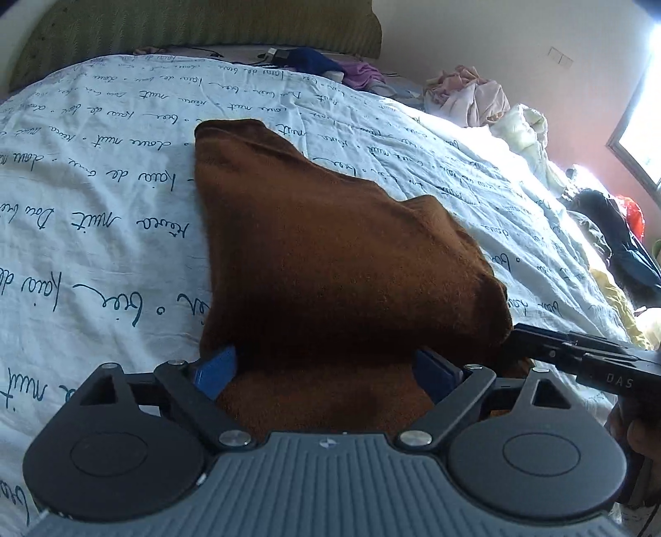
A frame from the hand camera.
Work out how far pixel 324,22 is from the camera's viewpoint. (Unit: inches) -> It's about 45.6 inches away.
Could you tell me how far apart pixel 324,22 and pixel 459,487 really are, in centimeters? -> It's about 172.7 centimeters.
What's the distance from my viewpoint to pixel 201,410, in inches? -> I'd say 2.7 inches.
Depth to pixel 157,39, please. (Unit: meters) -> Close to 0.653 meters.
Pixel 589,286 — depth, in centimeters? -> 35.2 centimeters or so.
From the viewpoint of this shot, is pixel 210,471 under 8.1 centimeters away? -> yes
